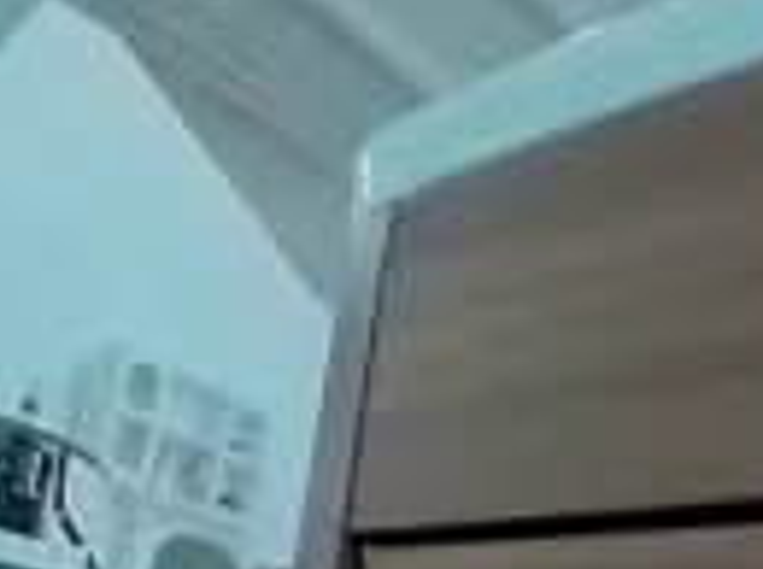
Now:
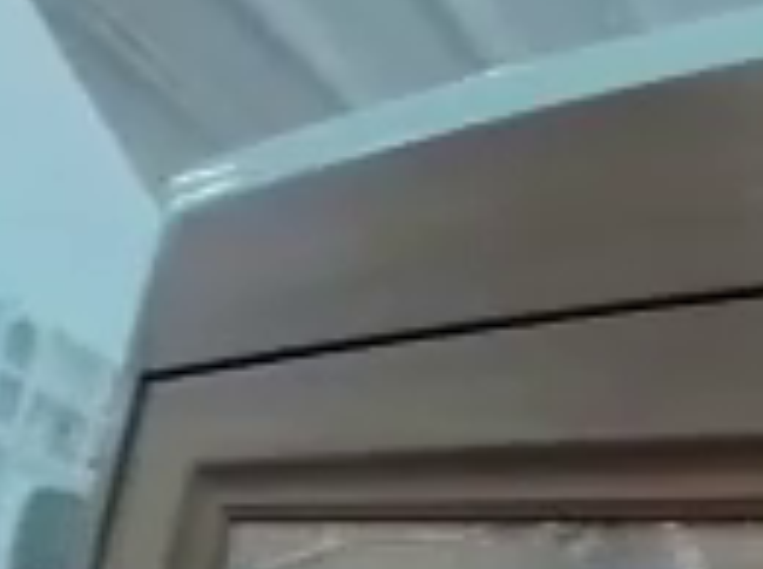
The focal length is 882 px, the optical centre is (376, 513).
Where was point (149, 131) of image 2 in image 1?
[259, 165]
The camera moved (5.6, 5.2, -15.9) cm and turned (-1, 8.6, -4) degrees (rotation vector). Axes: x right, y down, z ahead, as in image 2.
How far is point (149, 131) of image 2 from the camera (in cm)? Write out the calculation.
Match in image 1: (259, 165)
Lens distortion: too large to triangulate
Estimated depth ~ 811.1 cm
